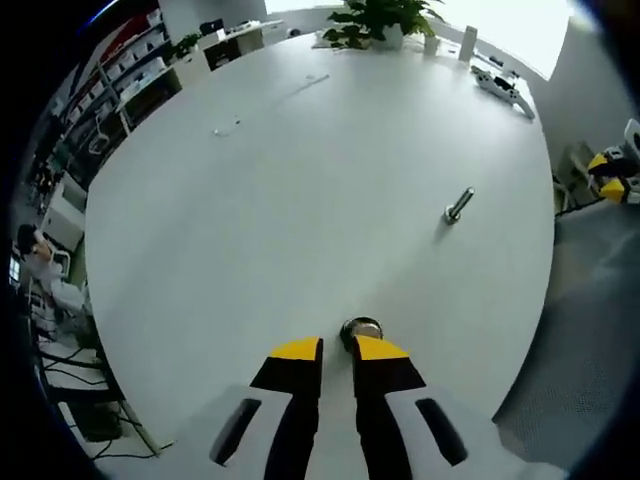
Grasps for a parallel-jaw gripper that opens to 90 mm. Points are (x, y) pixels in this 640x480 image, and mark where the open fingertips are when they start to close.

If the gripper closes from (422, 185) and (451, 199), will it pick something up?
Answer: No

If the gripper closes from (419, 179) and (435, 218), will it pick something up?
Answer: No

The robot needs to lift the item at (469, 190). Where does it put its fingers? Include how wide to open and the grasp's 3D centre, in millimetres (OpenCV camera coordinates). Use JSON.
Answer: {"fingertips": [[445, 198], [472, 213]], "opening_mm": 37, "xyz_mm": [138, -42, 202]}

